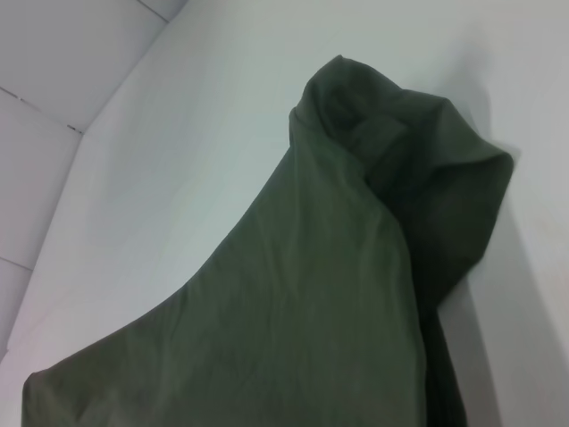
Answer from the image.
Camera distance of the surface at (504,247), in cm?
approximately 24.7 centimeters
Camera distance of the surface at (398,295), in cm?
approximately 27.8 centimeters
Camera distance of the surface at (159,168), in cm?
approximately 73.2 centimeters
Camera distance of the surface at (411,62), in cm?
approximately 37.1 centimeters
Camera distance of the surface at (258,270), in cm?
approximately 38.5 centimeters
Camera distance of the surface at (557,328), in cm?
approximately 21.1 centimeters
